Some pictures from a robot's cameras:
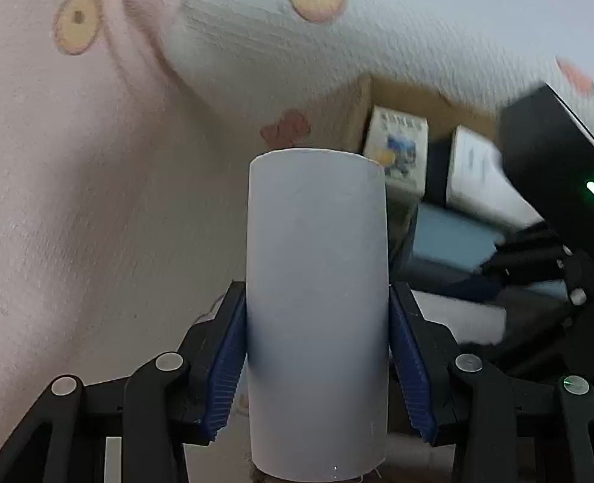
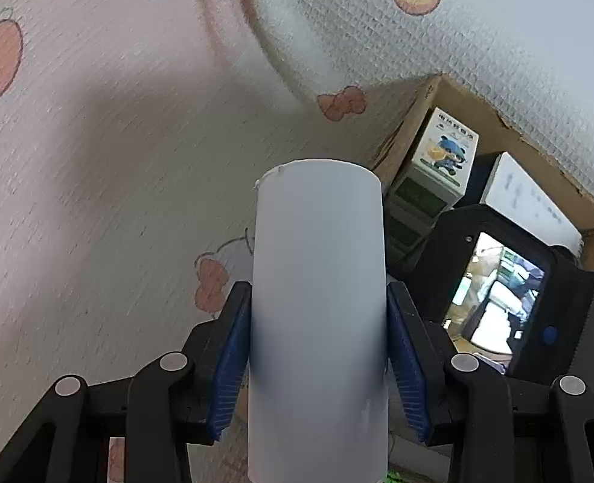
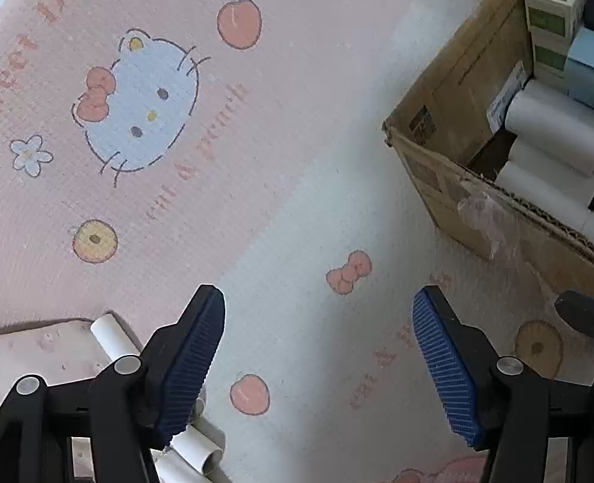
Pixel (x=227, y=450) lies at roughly 38 centimetres from the camera.
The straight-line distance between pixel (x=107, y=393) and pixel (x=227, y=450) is 38 centimetres.
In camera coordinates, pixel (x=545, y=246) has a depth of 16 centimetres.
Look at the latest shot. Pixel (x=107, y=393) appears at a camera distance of 7 centimetres.
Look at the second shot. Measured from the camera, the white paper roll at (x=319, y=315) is 10 centimetres away.
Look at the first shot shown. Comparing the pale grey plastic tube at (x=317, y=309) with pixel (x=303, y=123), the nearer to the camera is the pale grey plastic tube at (x=317, y=309).
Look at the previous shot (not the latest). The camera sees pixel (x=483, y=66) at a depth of 25 centimetres.
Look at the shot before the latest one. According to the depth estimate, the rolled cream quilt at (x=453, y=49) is 25 centimetres from the camera.
